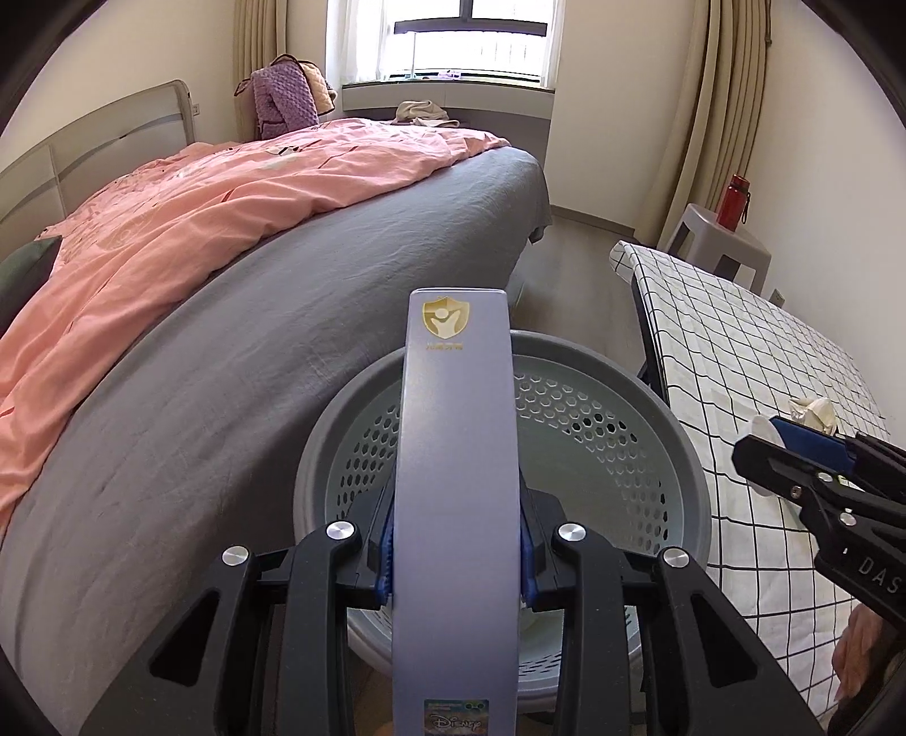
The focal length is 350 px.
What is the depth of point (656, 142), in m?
1.238
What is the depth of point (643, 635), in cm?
5.6
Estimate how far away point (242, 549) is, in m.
0.064
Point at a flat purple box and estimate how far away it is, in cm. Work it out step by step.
Position in the image: (456, 453)
Endpoints: (393, 511), (520, 513)
Apparent span = √((520 − 393)² + (513 − 511)²) = 127 px
Physical span ≈ 3.1 cm
Distance from the camera = focal length × physical span / apparent span = 350 × 3.1 / 127 = 8.5 cm
